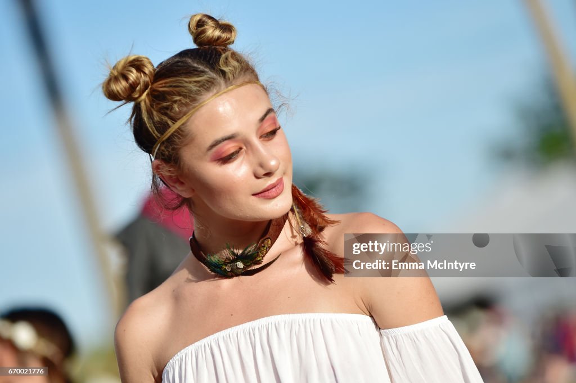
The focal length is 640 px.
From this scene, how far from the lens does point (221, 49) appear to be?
6.81 ft

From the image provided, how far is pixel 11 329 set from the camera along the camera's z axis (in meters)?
3.19

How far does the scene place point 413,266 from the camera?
5.83 feet

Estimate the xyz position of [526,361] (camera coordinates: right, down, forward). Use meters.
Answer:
(2.20, 1.57, 5.90)

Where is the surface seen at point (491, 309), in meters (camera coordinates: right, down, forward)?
(2.13, 1.23, 6.69)

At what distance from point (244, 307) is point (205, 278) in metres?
0.21

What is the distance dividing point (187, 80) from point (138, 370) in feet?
3.06

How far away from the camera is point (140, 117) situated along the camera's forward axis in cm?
207

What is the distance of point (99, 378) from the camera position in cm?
641

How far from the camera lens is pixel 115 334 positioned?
2123mm

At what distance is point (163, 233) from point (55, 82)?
4.28 meters

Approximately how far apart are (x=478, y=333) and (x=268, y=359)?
4.96 metres

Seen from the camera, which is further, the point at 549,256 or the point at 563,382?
the point at 563,382

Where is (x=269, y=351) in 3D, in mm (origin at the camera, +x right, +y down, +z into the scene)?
(-53, 466, 1860)

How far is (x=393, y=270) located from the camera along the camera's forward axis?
1776 mm

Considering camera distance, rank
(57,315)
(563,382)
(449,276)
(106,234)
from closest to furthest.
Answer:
(449,276) < (57,315) < (563,382) < (106,234)

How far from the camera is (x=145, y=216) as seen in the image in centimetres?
467

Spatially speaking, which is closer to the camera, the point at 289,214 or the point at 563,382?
the point at 289,214

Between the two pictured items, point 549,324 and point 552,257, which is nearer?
point 552,257

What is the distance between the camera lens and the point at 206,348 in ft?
6.33

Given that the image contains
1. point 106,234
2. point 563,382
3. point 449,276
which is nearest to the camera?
point 449,276

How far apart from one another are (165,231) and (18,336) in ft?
4.91

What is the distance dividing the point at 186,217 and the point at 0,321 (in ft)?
3.68
